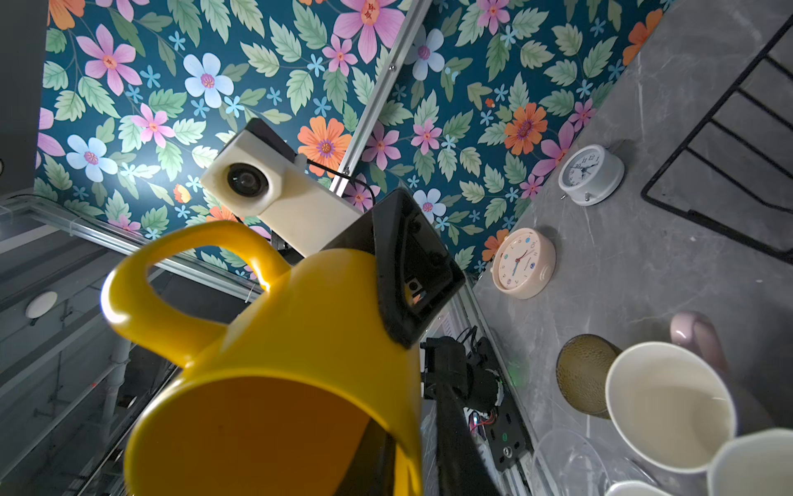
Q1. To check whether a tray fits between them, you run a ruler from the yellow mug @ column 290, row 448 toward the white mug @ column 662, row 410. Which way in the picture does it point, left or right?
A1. right

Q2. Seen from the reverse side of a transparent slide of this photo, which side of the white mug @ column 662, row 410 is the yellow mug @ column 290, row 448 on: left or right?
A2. right

